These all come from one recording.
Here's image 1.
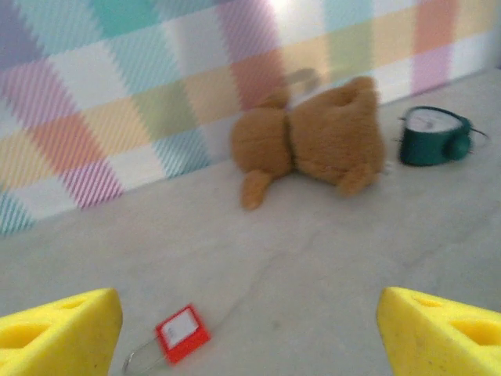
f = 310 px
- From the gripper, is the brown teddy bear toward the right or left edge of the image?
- right
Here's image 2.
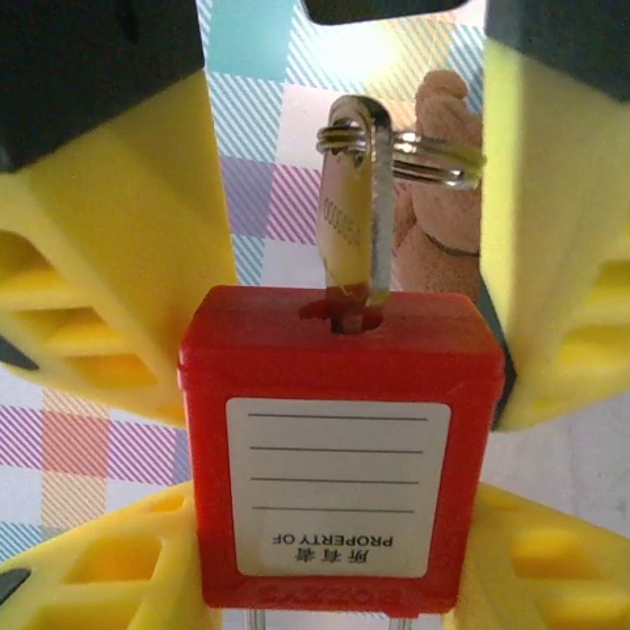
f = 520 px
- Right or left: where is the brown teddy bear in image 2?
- right
